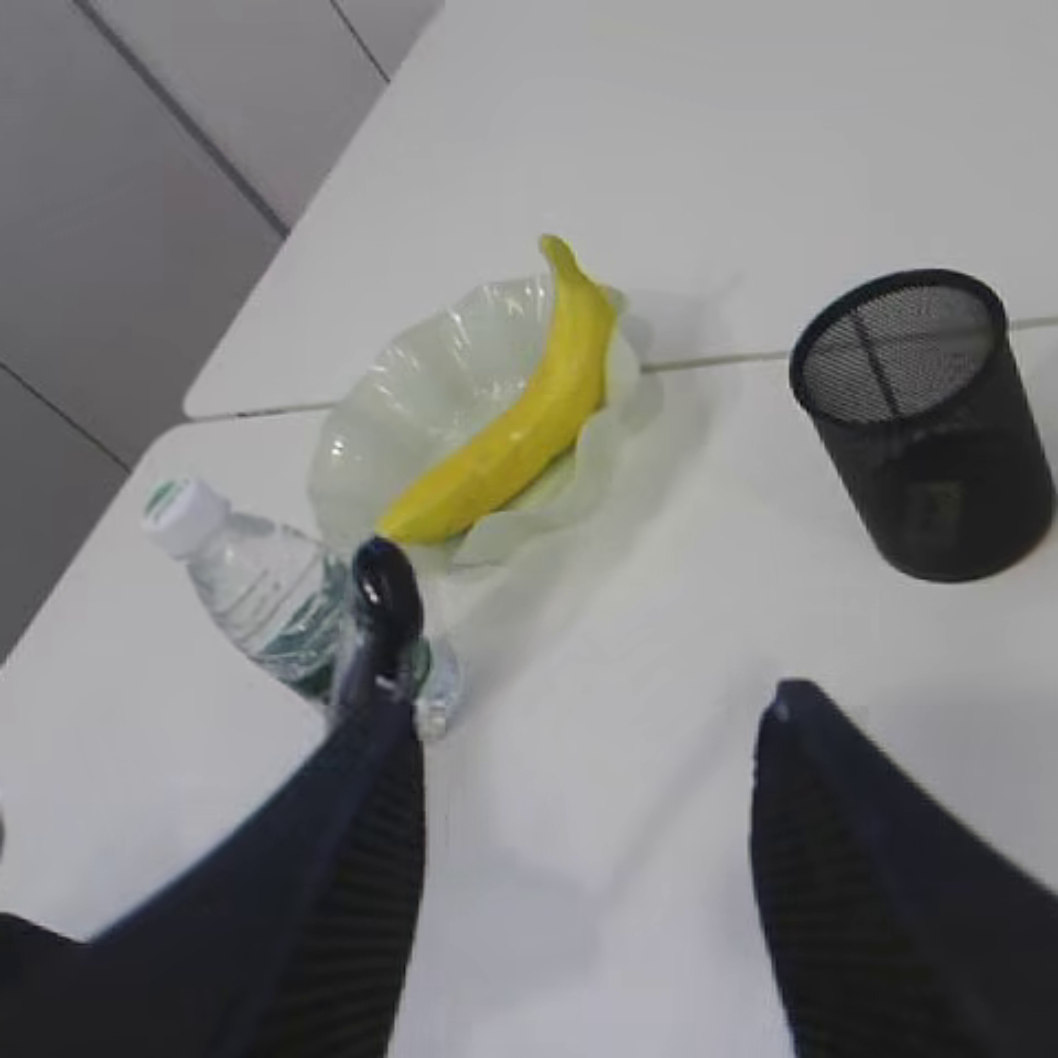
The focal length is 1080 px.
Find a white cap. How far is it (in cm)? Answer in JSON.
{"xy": [186, 512], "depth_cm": 45.1}
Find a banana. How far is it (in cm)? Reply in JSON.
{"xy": [477, 479], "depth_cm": 60.7}
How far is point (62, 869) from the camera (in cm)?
62.7
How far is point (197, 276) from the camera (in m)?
1.55
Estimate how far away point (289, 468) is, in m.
0.78
